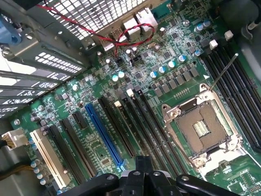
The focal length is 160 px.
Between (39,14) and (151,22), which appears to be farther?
(151,22)

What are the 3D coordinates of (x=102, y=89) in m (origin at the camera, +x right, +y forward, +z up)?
(-0.038, 0.220, 0.015)

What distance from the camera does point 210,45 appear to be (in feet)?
0.626

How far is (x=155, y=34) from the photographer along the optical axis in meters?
0.212

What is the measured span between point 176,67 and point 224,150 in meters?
0.123

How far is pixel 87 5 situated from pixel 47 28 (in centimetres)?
3.9

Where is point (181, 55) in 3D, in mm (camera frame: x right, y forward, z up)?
(64, 202, 56)

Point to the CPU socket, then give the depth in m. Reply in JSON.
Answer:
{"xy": [202, 126], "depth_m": 0.211}

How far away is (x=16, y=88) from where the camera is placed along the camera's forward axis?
0.164 m

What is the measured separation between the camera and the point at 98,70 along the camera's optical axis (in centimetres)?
22.0

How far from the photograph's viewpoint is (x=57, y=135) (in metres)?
0.217

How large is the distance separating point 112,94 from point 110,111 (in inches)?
0.96

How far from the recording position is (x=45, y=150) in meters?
0.213

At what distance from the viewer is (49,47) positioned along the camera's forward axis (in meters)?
0.124

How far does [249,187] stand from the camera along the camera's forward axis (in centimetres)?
20.9

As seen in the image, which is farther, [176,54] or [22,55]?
[176,54]

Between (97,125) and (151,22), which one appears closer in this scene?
(151,22)

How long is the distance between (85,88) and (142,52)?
91 millimetres
